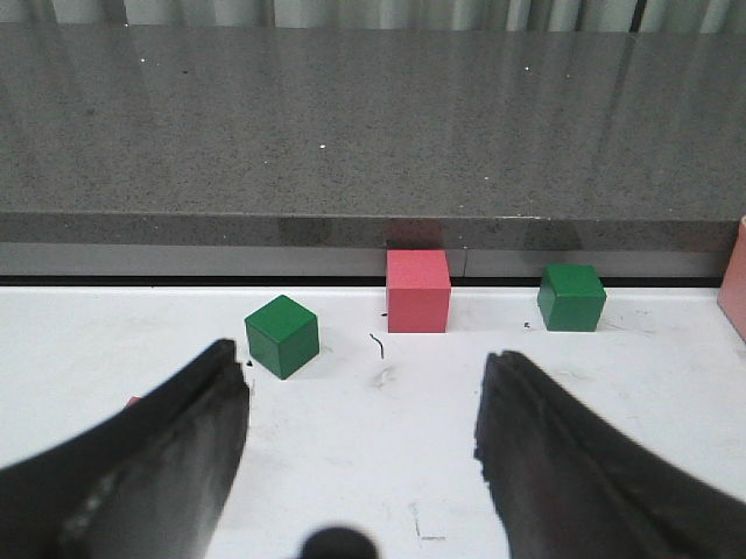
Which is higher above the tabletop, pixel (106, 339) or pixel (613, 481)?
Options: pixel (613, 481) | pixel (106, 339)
pixel (613, 481)

